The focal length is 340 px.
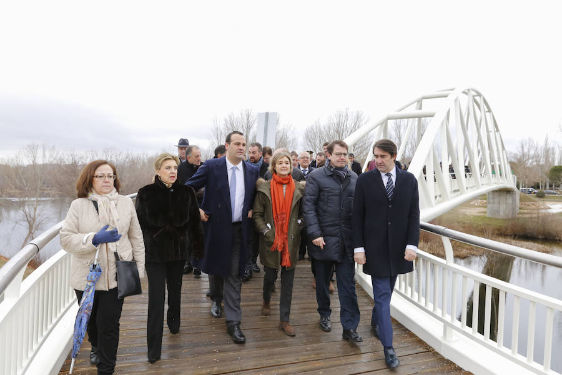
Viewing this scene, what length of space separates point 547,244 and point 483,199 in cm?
2352

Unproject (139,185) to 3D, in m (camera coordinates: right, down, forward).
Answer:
(-15.45, -0.24, 36.97)

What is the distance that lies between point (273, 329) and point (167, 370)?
3.77 feet

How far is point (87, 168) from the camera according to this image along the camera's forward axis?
238cm

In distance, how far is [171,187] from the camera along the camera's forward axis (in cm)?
289

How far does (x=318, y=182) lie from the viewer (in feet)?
10.7

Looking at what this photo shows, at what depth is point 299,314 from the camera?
388cm

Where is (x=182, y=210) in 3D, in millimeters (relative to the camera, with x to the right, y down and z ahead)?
(-849, 201, 2904)

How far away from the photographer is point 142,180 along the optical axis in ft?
125

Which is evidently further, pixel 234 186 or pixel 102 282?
pixel 234 186

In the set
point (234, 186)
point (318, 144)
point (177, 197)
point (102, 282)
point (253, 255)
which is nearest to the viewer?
point (102, 282)

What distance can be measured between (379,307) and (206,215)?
1.83 meters

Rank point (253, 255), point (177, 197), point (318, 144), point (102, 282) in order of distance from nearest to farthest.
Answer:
point (102, 282) < point (177, 197) < point (253, 255) < point (318, 144)

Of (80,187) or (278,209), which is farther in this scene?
(278,209)

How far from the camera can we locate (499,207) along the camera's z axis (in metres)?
31.0

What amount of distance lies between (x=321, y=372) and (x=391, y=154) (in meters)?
1.89

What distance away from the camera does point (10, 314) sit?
1.90m

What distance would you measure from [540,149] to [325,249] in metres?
76.8

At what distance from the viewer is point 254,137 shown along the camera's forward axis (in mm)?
26812

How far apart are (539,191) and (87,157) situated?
5621 centimetres

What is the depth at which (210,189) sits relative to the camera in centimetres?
339

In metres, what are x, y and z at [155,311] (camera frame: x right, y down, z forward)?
(-1.04, 1.03, 2.81)

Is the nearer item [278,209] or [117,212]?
[117,212]
